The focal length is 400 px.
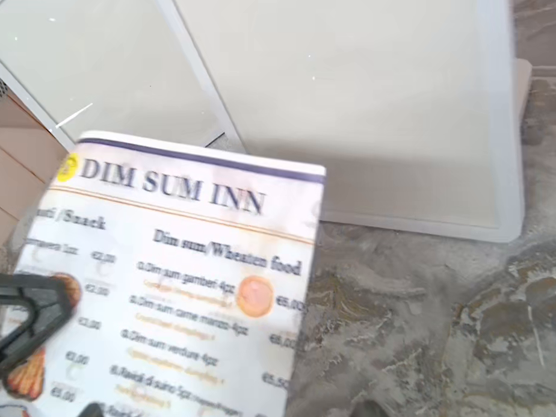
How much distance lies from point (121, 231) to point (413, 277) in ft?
0.557

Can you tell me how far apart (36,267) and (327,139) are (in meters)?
0.176

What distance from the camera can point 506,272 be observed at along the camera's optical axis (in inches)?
8.90

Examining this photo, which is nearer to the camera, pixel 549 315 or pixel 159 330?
pixel 159 330

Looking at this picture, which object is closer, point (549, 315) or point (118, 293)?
point (118, 293)

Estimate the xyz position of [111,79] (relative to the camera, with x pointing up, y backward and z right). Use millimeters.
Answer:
(116, -370, -162)

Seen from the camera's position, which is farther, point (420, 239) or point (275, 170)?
point (420, 239)

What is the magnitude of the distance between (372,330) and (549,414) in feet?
0.273

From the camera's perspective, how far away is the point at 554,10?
12.07 inches

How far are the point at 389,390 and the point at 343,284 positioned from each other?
65 millimetres

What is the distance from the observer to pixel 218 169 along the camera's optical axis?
0.541 feet

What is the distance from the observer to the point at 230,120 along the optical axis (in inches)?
11.17

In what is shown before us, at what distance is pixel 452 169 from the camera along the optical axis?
0.229 metres

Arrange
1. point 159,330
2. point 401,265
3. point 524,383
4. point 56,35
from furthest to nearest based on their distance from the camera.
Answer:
1. point 56,35
2. point 401,265
3. point 524,383
4. point 159,330

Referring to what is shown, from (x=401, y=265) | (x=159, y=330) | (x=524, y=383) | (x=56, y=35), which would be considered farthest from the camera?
(x=56, y=35)

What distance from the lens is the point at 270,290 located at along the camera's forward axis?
5.94 inches

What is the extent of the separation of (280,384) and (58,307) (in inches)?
3.41

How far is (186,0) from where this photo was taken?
23.2 centimetres

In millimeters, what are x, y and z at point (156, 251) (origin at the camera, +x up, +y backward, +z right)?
(-16, -155, -49)

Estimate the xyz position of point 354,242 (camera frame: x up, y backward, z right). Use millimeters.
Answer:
(-21, -280, 49)

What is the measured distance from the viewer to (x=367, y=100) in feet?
0.739

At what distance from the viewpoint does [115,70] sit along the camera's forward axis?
367 mm

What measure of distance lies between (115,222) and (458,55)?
0.543 ft
